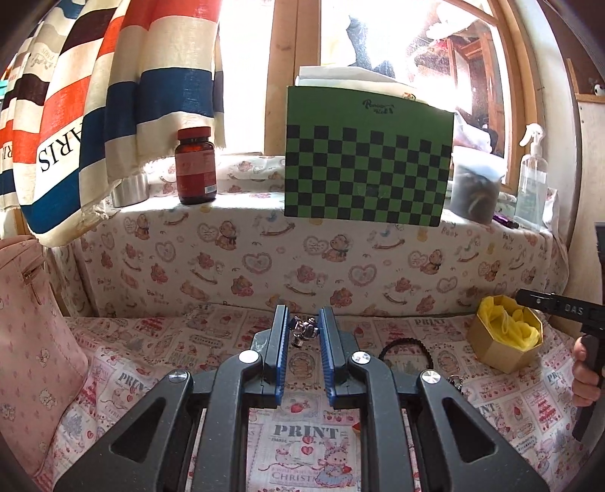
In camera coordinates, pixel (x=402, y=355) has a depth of 234 millimetres.
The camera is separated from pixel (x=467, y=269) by 274 millimetres.
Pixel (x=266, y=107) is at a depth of 336 millimetres.
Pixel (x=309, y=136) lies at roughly 195 millimetres from the camera.
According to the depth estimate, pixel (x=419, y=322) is 292 millimetres from the camera.
